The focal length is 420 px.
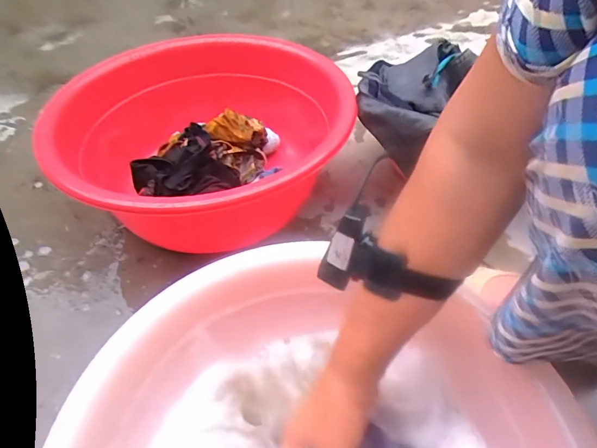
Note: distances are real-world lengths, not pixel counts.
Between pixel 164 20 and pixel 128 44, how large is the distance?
0.412ft

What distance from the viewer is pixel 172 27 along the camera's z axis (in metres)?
1.194

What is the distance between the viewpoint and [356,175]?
752 mm

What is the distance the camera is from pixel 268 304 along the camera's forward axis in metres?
0.445

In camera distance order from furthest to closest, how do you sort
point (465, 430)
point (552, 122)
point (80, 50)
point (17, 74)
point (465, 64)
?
point (80, 50) > point (17, 74) > point (465, 64) > point (465, 430) > point (552, 122)

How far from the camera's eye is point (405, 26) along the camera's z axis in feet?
3.797

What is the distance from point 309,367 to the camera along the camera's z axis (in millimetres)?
460

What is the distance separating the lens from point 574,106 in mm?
176

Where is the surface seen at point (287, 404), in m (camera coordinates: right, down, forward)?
(-0.012, 0.191, 0.443)

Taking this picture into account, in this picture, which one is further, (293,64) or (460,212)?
(293,64)

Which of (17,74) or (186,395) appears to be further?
(17,74)

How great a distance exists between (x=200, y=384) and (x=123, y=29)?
3.860 feet

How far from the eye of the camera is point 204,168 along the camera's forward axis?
0.640m

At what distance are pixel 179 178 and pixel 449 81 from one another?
16.29 inches

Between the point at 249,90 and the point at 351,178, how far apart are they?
10.44 inches

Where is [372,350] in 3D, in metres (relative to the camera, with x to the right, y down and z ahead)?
(0.060, 0.102, 0.337)

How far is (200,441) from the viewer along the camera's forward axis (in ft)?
1.293

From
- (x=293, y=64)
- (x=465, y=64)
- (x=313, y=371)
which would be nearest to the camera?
(x=313, y=371)

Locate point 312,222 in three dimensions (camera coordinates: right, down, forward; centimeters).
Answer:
(2.3, -0.2, 67.9)

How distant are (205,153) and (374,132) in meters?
0.256

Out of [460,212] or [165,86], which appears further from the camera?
[165,86]

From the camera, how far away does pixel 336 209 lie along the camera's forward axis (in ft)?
2.314

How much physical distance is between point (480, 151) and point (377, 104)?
317 mm
